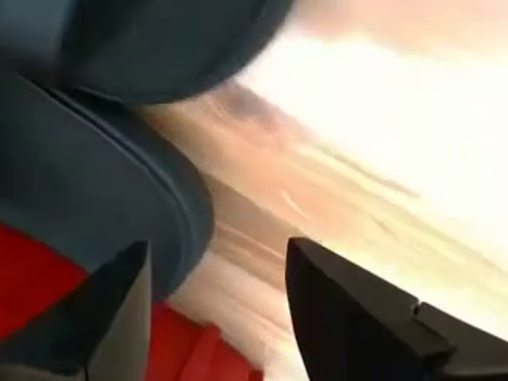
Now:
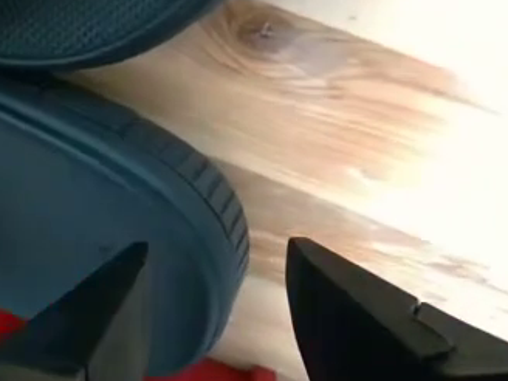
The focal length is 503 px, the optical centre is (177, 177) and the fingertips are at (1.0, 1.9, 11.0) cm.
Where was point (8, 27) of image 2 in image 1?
[106, 74]
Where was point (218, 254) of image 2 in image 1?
[194, 232]
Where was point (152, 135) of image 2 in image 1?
[171, 151]
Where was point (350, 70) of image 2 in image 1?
[289, 134]
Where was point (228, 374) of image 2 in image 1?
[182, 325]
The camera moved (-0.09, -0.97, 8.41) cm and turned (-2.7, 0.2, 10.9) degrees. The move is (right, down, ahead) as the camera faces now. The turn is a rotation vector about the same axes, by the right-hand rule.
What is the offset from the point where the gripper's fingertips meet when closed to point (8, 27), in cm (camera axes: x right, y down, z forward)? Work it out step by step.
Match in image 1: (106, 74)
Lens distortion: small
With the camera's turn undone = (106, 74) rotated by (2.7, -0.2, -10.9) degrees = (83, 65)
Parallax in x = 83 - 8 = 75 px
Pixels from centre = 83 - 177 = -94 px
Depth = (focal length * move right - pixels from centre * move ahead) / parallax = (503 * (-0.09) - (-94) * 8.41) / 75 = (-45.27 - (-790.54)) / 75 = 745.27 / 75 = 9.9 cm
Right of the camera = (x - centre x) * depth / focal length = (8 - 177) * 9.9 / 503 = -3.3 cm
Down from the camera = (y - centre y) * depth / focal length = (27 - 177) * 9.9 / 503 = -3.0 cm
Offset = (right, down, depth) - fingertips = (-3.3, -3.0, 9.9) - (1.0, 1.9, 11.0) = (-4.3, -4.9, -1.1) cm
If I closed now, would that point be between the fingertips? no
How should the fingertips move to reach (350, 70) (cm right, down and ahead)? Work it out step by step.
Match in image 1: (289, 134)
Lens distortion: small
With the camera's turn undone = (289, 134) rotated by (2.7, -0.2, -10.9) degrees = (275, 90)
Parallax in x = 275 - 350 = -75 px
Pixels from centre = 275 - 177 = 98 px
Depth = (focal length * move right - pixels from centre * move ahead) / parallax = (503 * (-0.09) - 98 * 8.41) / (-75) = (-45.27 - 824.18) / (-75) = -869.45 / (-75) = 11.6 cm
Right of the camera = (x - centre x) * depth / focal length = (350 - 177) * 11.6 / 503 = 4.0 cm
Down from the camera = (y - centre y) * depth / focal length = (70 - 177) * 11.6 / 503 = -2.5 cm
Offset = (right, down, depth) - fingertips = (4.0, -2.5, 11.6) - (1.0, 1.9, 11.0) = (3.0, -4.4, 0.6) cm
If I closed now, would that point be between the fingertips? no
